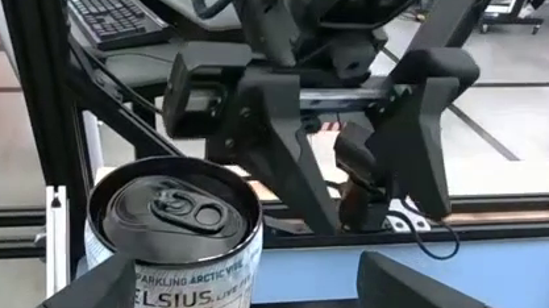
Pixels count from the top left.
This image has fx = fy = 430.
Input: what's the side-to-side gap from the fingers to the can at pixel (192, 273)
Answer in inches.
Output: left 0.7
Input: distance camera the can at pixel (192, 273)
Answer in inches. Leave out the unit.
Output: 4.6
